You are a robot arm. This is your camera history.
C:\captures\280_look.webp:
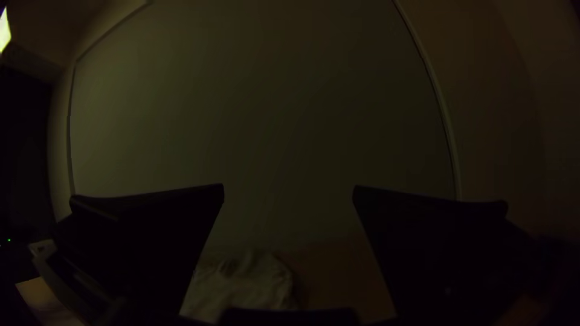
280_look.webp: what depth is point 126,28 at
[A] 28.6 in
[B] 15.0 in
A
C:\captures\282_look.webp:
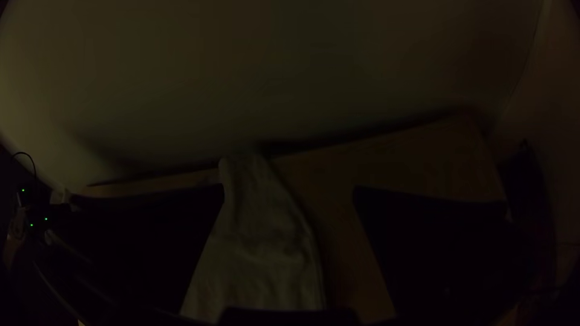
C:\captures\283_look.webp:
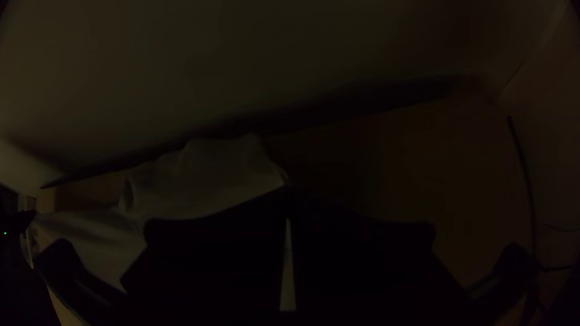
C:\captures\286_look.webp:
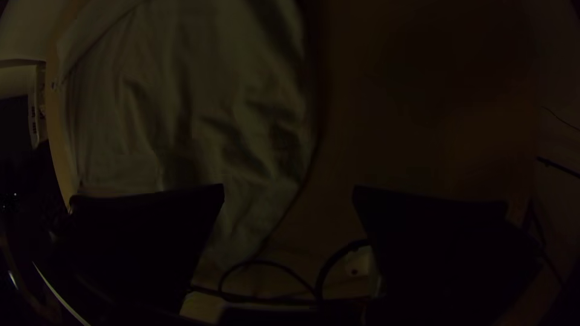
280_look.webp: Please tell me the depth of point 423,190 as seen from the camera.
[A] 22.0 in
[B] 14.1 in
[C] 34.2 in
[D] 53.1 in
A
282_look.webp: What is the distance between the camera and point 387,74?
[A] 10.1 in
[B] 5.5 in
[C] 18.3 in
A
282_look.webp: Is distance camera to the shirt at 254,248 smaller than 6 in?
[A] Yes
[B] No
B
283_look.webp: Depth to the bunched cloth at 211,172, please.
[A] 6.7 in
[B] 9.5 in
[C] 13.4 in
A
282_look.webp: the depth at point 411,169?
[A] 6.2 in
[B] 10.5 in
B
